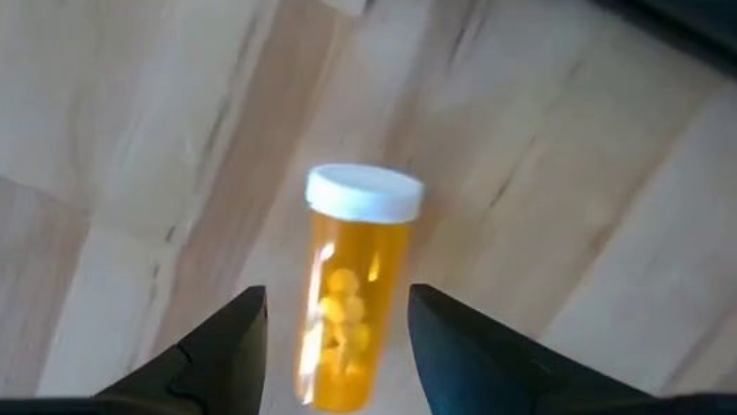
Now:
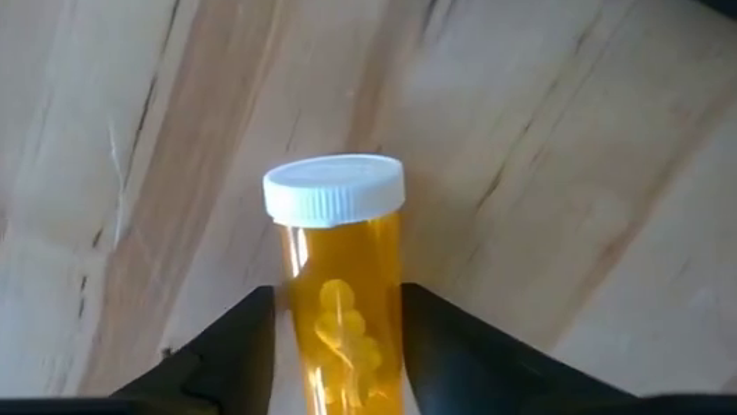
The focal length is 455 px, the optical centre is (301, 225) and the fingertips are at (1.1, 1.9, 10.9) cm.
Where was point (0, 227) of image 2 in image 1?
[86, 224]
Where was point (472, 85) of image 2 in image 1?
[488, 105]
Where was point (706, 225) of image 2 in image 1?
[673, 223]
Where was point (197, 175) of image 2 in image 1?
[259, 178]
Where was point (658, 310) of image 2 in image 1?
[634, 295]
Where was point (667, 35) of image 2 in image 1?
[641, 64]
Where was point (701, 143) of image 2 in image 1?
[669, 153]
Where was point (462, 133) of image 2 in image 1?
[479, 143]
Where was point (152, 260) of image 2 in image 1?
[217, 251]
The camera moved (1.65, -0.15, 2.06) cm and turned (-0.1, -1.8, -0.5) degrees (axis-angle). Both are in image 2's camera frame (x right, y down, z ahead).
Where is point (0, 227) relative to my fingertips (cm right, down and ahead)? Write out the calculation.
Match in image 1: (86, 224)
Lens distortion: small
Corrected for the turn = (86, 224) rotated by (0.1, 1.8, 0.5) degrees = (103, 221)
Parallax in x = 103 - 0 = 103 px
Pixels from centre = 103 - 301 = -198 px
Depth = (focal length * move right - pixels from centre * move ahead) / parallax = (455 * 1.65 - (-198) * 2.06) / 103 = (750.75 - (-407.88)) / 103 = 1158.63 / 103 = 11.2 cm
Right of the camera = (x - centre x) * depth / focal length = (0 - 301) * 11.2 / 455 = -7.4 cm
Down from the camera = (y - centre y) * depth / focal length = (227 - 225) * 11.2 / 455 = 0.0 cm
Offset = (right, down, depth) - fingertips = (-7.4, 0.0, 11.2) - (1.1, 1.9, 10.9) = (-8.5, -1.9, 0.3) cm
Is that point where the fingertips would close? no
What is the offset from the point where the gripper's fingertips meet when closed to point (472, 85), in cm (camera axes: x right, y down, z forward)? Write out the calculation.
Match in image 1: (488, 105)
Lens distortion: small
Corrected for the turn = (488, 105) rotated by (0.1, 1.8, 0.5) degrees = (506, 104)
Parallax in x = 506 - 472 = 34 px
Pixels from centre = 506 - 301 = 205 px
Depth = (focal length * move right - pixels from centre * move ahead) / parallax = (455 * 1.65 - 205 * 2.06) / 34 = (750.75 - 422.3) / 34 = 328.45 / 34 = 9.7 cm
Right of the camera = (x - centre x) * depth / focal length = (472 - 301) * 9.7 / 455 = 3.6 cm
Down from the camera = (y - centre y) * depth / focal length = (85 - 225) * 9.7 / 455 = -3.0 cm
Offset = (right, down, depth) - fingertips = (3.6, -3.0, 9.7) - (1.1, 1.9, 10.9) = (2.5, -4.9, -1.2) cm
Is that point where the fingertips would close? no
